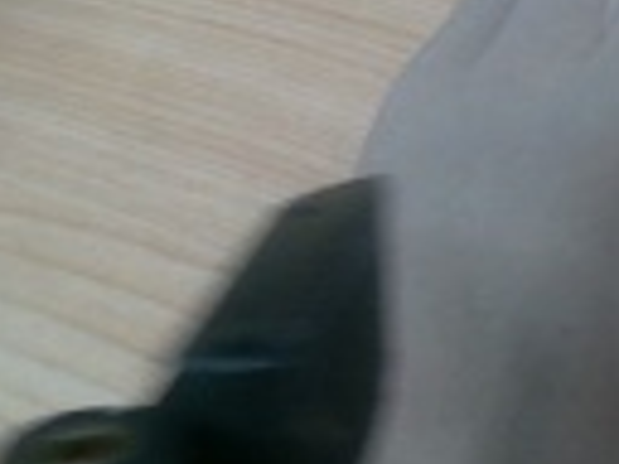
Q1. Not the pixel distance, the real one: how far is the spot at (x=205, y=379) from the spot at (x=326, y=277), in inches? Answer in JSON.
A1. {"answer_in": 0.6}

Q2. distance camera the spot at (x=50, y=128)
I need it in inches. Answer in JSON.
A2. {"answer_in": 9.2}

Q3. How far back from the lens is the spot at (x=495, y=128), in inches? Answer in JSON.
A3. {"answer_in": 5.0}

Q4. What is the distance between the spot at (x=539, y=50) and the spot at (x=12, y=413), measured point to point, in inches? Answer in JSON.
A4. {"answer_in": 4.5}

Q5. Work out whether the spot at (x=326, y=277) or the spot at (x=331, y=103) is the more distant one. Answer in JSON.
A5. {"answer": "spot at (x=331, y=103)"}

